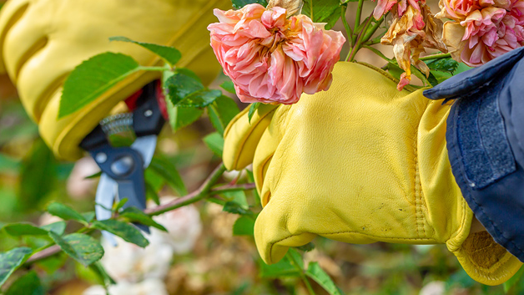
Edge to edge, the rose bloom at (274, 53) spans 2 inches.
For the pruning shears, the width is 2 inches.
Measured from the camera, the yellow gardening glove at (359, 173) is 13 inches away.
In this photo, of the pruning shears and the rose bloom at (274, 53), the one closer to the camera is the rose bloom.
